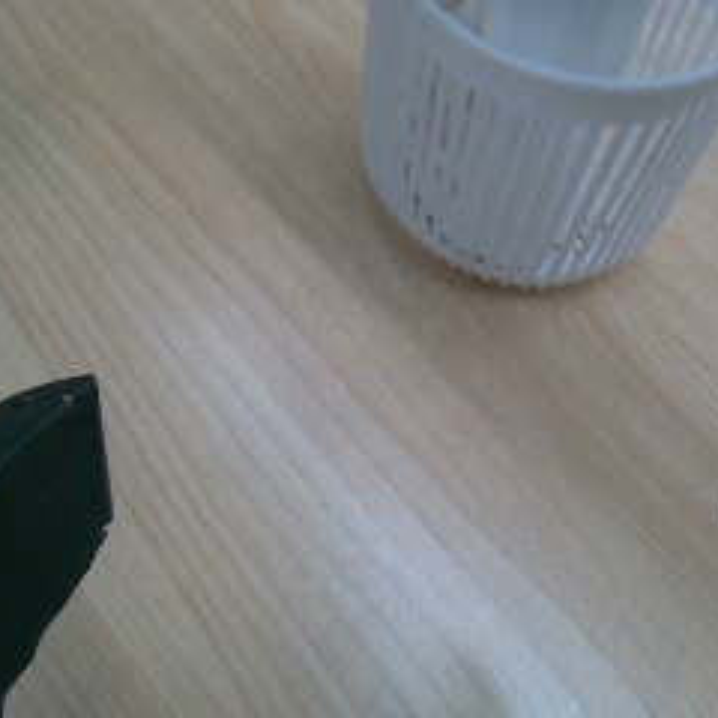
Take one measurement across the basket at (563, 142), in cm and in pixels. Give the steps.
Physical span: about 11.2 cm
Edge pixels: (363, 143), (707, 143)
Span in the image = 707 - 363 = 344 px
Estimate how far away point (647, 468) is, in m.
0.200
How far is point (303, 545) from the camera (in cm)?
18.3
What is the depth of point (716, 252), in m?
0.251
